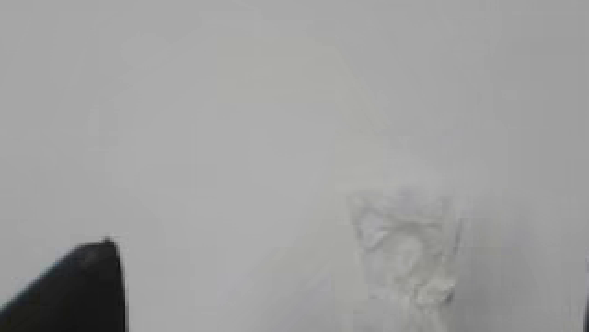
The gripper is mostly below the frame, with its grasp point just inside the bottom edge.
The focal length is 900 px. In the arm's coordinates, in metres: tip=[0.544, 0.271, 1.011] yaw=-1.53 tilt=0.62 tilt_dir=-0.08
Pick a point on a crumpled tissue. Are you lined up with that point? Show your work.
Crumpled tissue: pixel (405, 329)
Where the gripper would land if it went straight down: (293, 317)
Offset right in the image ≈ 0.041 m
Offset up in the image ≈ -0.005 m
Image right, in the arm's axes = (cos(yaw), sin(yaw)) = (cos(-1.53), sin(-1.53)) = (0.041, -0.999)
Image up, in the arm's axes = (-sin(yaw), cos(yaw)) = (0.999, 0.041)
Move = offset right × image right + offset up × image up = 0.041 × (0.041, -0.999) + (-0.005) × (0.999, 0.041) = (-0.003, -0.041) m
Target = tip + move = (0.544, 0.271) + (-0.003, -0.041) = (0.541, 0.230) m
Length of the move = √((-0.003)² + (-0.041)²) = 0.041 m
Lined up (within 0.02 m)? 0.041 ≥ 0.02, so no
